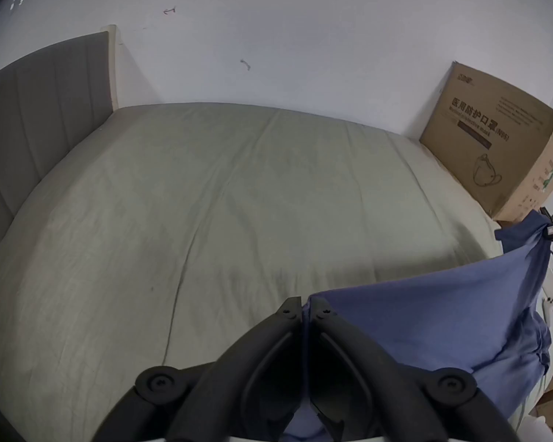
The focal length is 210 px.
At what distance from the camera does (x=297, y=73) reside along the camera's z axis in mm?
675

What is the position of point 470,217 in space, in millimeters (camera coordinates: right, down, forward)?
(583, -1, 446)

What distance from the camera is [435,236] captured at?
1.188ft

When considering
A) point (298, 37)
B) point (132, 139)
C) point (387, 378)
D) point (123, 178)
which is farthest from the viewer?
point (298, 37)

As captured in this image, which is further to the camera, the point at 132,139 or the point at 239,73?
the point at 239,73

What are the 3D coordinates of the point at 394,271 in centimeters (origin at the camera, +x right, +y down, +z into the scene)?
(18.6, 8.5, 29.3)

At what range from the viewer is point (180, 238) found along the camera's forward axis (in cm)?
29.3

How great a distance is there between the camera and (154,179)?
14.73 inches

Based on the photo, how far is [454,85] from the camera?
57.7cm

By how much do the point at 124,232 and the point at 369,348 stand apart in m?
0.356

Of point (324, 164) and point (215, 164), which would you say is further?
point (324, 164)

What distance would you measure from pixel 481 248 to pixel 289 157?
561 mm

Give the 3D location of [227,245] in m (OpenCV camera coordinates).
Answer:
(-0.070, 0.036, 0.296)

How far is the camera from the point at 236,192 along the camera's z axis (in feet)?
1.239

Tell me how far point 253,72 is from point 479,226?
956 mm

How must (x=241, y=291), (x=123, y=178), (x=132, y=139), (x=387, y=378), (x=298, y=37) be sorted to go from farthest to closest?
(x=298, y=37) > (x=132, y=139) > (x=123, y=178) > (x=241, y=291) > (x=387, y=378)

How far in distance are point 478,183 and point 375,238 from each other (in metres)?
0.658

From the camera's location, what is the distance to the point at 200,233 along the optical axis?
0.304 metres

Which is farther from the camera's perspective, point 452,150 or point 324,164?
point 452,150

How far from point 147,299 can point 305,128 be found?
2.098ft

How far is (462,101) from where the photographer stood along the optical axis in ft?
1.822

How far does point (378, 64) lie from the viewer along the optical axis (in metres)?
0.618

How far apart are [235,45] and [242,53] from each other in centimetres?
4.2
